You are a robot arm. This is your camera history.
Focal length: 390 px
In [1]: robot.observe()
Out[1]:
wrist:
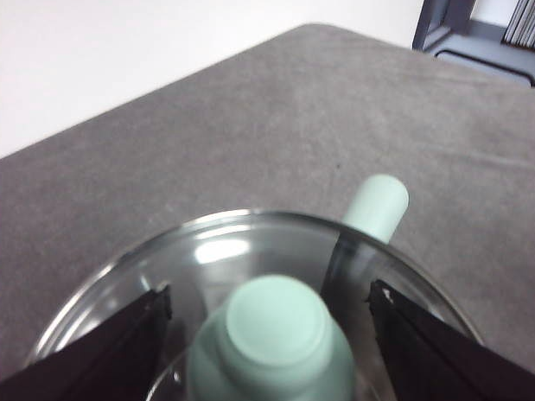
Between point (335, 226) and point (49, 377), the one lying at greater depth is point (335, 226).
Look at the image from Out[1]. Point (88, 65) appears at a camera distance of 46.1 cm.
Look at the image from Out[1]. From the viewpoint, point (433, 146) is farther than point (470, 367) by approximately 40.3 cm.
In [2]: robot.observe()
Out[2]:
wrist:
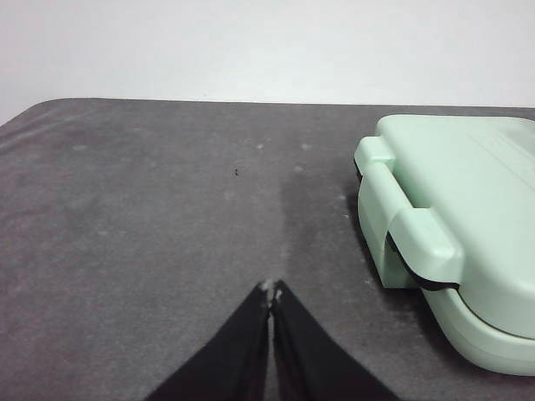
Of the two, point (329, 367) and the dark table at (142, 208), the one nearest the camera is point (329, 367).
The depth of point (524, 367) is 21.1 cm.
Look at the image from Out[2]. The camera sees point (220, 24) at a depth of 64.1 cm.
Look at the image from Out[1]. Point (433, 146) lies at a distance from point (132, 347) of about 45.9 cm.
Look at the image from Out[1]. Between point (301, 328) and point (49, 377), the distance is 5.6 cm.
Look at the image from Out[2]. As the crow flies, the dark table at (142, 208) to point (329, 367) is 34.7 cm.
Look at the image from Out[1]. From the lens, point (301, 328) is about 10.1 cm away.
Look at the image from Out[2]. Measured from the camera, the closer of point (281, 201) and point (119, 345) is point (119, 345).
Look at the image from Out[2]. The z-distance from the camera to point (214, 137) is 56.0 cm.
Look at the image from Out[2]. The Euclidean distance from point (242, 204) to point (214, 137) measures 18.9 cm.
